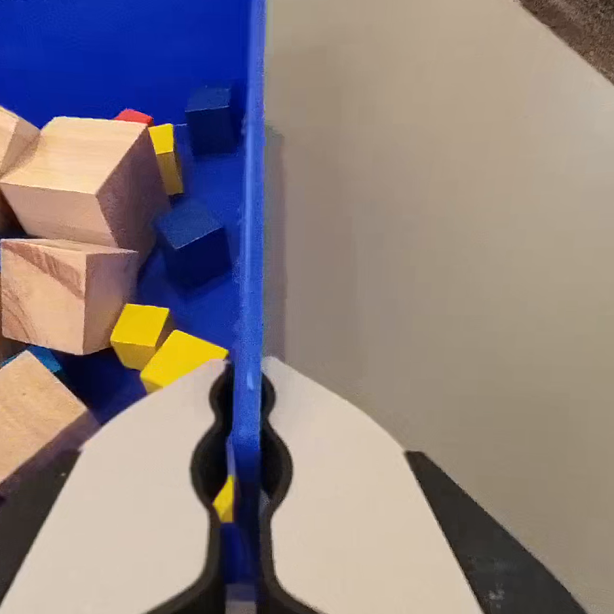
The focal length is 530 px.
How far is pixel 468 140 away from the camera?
0.313 metres

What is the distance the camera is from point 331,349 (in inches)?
8.95

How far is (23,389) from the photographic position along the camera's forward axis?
0.555 feet

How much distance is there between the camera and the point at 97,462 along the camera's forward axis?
8.4 centimetres

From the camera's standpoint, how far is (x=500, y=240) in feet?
0.865

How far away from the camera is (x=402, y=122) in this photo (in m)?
0.330

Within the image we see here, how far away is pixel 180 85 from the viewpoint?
320 mm

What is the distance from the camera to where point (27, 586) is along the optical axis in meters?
0.060

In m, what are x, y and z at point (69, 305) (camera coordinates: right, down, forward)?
(-0.091, 0.001, 0.194)

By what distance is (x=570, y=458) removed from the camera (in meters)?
0.191
